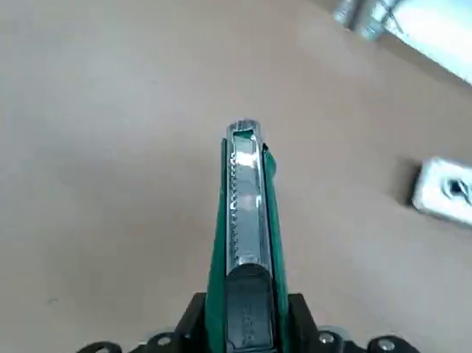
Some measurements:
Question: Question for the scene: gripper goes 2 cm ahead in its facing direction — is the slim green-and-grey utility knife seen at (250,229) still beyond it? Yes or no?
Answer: no

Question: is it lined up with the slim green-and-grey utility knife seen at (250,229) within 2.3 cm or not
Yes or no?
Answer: no

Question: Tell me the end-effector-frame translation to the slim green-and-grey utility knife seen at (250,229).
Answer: 0.1 cm to the left, 3.4 cm up, 1.0 cm forward

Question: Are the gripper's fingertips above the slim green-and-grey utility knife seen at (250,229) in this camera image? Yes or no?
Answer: no

